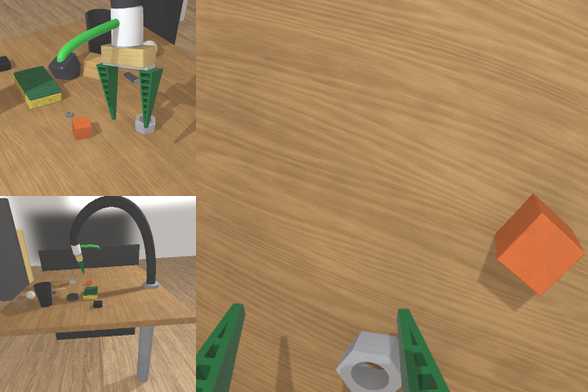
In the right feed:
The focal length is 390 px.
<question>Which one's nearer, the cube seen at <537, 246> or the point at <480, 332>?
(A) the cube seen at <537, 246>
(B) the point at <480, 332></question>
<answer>A</answer>
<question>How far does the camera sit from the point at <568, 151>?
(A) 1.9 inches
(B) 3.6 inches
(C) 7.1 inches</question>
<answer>C</answer>
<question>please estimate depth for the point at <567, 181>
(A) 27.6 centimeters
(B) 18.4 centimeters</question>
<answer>B</answer>
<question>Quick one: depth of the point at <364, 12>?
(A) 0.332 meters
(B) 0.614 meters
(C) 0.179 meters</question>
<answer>C</answer>
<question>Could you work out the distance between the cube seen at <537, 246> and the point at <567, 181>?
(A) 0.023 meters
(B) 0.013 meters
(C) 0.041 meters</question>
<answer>C</answer>
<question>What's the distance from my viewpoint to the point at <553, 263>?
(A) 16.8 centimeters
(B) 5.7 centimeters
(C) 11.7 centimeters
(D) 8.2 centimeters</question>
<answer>A</answer>
